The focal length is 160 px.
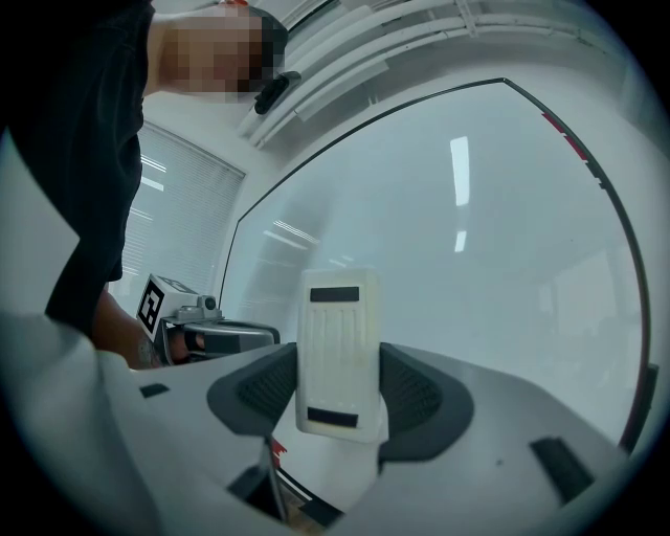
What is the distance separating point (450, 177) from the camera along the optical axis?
7.09 inches

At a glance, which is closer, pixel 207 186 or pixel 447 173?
pixel 447 173

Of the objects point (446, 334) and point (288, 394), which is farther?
point (446, 334)

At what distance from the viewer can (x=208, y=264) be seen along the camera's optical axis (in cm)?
95.5

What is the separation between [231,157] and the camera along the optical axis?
42.85 inches

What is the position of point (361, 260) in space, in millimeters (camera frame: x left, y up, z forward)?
(-40, 10, 244)

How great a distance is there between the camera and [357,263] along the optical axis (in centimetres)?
24.7

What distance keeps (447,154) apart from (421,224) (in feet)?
0.44

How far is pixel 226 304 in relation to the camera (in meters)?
0.62

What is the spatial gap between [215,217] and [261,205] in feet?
2.38

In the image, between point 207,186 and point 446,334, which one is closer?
point 446,334

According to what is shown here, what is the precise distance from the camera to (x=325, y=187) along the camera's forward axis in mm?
353

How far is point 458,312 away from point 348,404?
151 millimetres

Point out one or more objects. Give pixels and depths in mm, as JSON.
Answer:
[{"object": "eraser", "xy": [335, 335], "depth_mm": 86}]

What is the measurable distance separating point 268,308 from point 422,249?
371 mm

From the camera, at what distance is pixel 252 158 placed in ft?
4.05

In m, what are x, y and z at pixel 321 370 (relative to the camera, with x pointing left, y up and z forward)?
(0.008, -0.060, 0.082)

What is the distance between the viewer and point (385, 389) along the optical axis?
0.07m
